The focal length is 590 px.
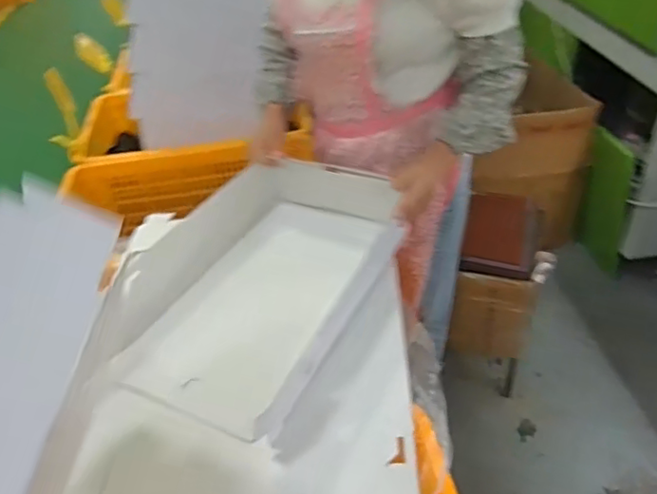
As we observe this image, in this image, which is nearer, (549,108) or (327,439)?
(327,439)

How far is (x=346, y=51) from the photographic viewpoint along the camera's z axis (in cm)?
105.0

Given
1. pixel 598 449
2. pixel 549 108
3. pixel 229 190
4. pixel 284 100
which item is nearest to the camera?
pixel 229 190

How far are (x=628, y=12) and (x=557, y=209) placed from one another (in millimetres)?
659

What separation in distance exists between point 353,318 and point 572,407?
3.551ft

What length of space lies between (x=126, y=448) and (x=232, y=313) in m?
0.293

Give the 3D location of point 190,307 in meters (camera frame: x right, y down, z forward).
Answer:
(-0.241, 0.105, 1.027)

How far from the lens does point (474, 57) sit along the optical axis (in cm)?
105.8

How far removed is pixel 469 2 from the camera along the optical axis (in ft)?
3.373

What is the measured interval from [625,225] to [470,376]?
0.740 metres

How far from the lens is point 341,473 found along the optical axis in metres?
0.766

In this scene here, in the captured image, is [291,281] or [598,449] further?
[598,449]

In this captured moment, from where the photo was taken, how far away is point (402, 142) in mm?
1150

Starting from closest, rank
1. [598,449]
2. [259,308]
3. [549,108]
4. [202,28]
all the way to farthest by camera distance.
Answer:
[259,308] < [202,28] < [598,449] < [549,108]

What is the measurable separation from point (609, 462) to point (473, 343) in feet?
1.661

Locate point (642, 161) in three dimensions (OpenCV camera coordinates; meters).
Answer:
(0.976, -0.267, 1.833)

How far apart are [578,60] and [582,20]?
6.57 inches

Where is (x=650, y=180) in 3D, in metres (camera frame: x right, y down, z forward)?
(0.989, -0.205, 1.809)

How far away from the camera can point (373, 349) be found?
910 mm

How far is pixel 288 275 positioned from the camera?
1066 millimetres

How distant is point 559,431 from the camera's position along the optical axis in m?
1.724

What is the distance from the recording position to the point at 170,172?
1.544 meters

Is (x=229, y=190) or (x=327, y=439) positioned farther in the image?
(x=229, y=190)
